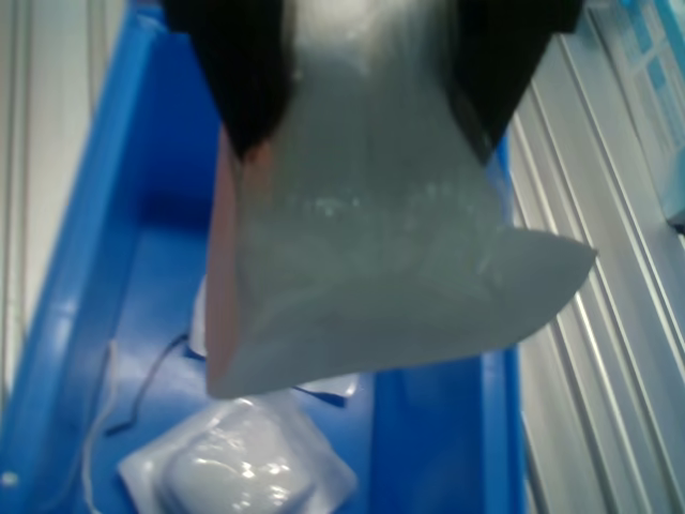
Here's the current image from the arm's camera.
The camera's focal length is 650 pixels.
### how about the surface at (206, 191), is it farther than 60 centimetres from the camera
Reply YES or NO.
NO

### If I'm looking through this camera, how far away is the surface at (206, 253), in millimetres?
approx. 335 millimetres

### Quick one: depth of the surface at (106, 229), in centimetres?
approx. 21.1 centimetres

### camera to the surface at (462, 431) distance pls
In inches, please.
approx. 8.9 inches

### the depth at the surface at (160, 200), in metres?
approx. 0.338 metres

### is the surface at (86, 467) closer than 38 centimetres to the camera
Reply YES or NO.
YES

